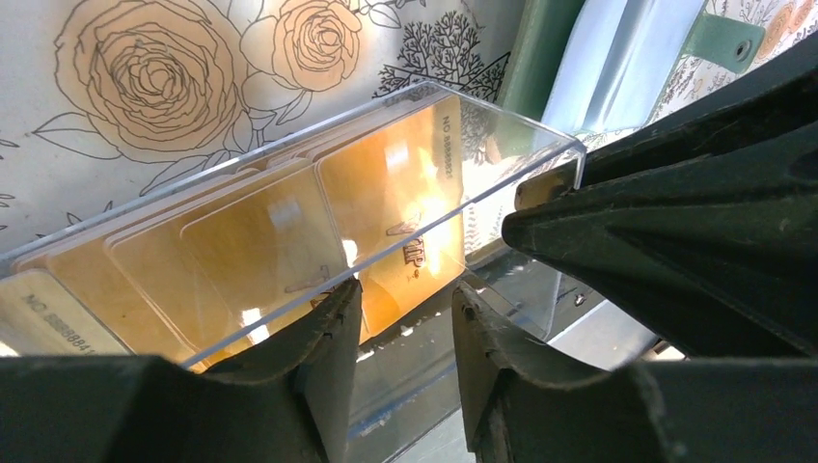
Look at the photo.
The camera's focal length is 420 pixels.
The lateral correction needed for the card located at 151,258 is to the left.
